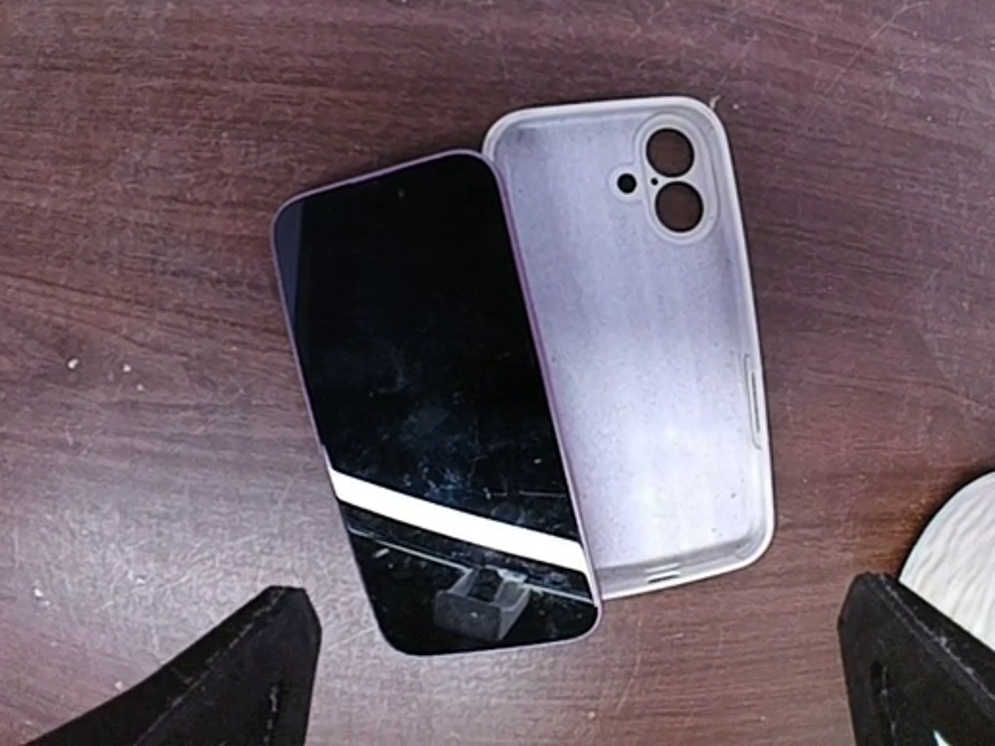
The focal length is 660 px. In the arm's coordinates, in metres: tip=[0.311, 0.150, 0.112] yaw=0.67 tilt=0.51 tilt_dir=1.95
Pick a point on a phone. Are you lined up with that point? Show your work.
Phone: at (409, 317)
Going straight down, the gripper lands at: (529, 497)
Error right in the image ≈ -0.031 m
Error up in the image ≈ 0.050 m
Image right, in the arm's axes = (cos(yaw), sin(yaw)) = (cos(0.67), sin(0.67)) = (0.784, 0.621)
Image up, in the arm's axes = (-sin(yaw), cos(yaw)) = (-0.621, 0.784)
Move = error right × image right + error up × image up = -0.031 × (0.784, 0.621) + 0.050 × (-0.621, 0.784) = (-0.055, 0.020) m
Target = tip + move = (0.311, 0.150) + (-0.055, 0.020) = (0.256, 0.170) m
Distance to move = √((-0.055)² + 0.020²) = 0.059 m
Lined up (within 0.02 m)? 0.059 ≥ 0.02, so no
